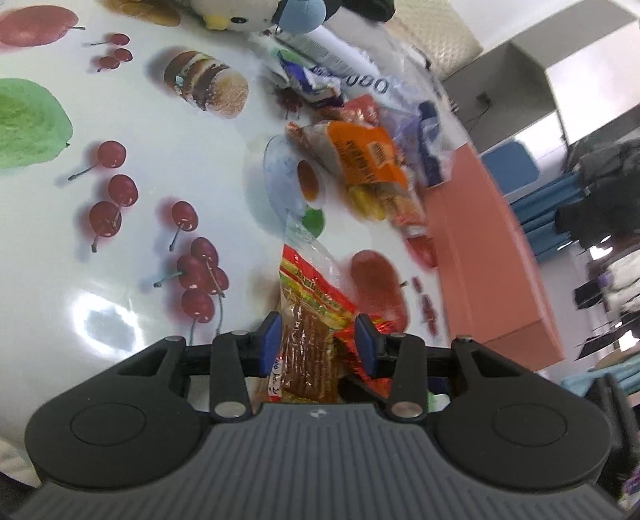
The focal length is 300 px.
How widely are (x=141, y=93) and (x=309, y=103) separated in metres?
0.212

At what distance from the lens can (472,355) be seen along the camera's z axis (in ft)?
0.282

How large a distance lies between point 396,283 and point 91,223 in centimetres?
26.4

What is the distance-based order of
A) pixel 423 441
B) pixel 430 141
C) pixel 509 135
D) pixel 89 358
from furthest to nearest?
pixel 509 135 → pixel 430 141 → pixel 89 358 → pixel 423 441

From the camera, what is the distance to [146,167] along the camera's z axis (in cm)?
14.7

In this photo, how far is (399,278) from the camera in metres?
0.305

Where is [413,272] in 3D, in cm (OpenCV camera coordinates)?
(10.8, 2.4, 33.5)

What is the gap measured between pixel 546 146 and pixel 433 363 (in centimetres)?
238.6

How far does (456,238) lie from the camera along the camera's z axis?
1.284 feet

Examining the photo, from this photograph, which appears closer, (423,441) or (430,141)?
(423,441)

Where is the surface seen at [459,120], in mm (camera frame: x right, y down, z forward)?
(1051, -988, 1926)

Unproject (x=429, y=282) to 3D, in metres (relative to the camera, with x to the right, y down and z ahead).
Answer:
(0.136, 0.039, 0.356)

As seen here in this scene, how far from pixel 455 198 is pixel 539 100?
1939 millimetres

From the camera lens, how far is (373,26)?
0.555m

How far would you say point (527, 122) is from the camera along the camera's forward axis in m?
1.530

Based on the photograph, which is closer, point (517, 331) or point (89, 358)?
point (89, 358)

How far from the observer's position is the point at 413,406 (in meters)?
0.061

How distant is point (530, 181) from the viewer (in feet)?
4.912

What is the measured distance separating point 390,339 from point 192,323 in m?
0.090

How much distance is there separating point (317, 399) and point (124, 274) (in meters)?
0.120

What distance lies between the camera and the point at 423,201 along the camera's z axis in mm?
472

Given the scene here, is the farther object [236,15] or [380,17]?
[380,17]

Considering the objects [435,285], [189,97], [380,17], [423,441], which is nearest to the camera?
[423,441]
